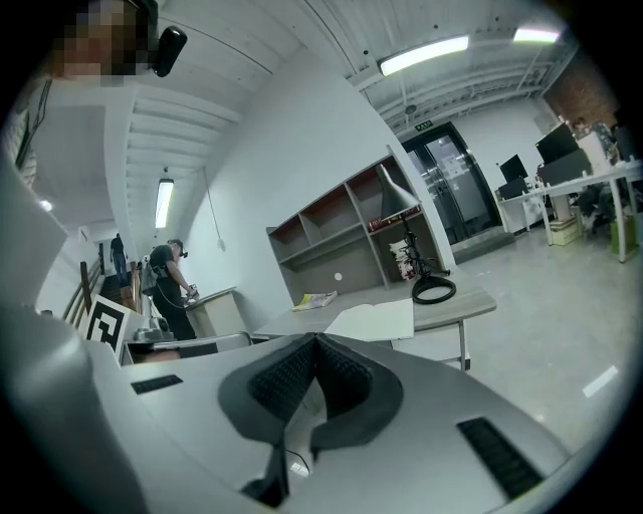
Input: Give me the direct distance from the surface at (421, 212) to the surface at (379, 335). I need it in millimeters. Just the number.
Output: 491
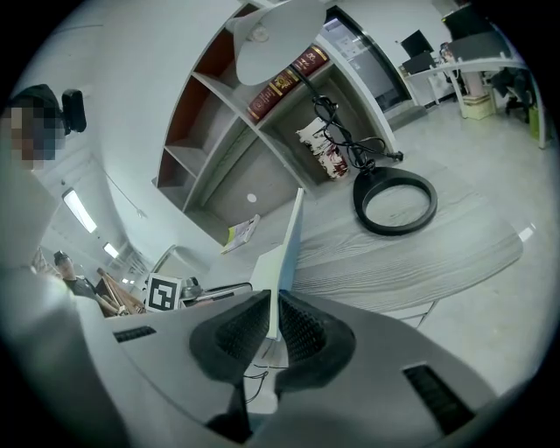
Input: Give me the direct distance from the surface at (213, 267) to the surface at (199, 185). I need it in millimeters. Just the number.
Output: 456
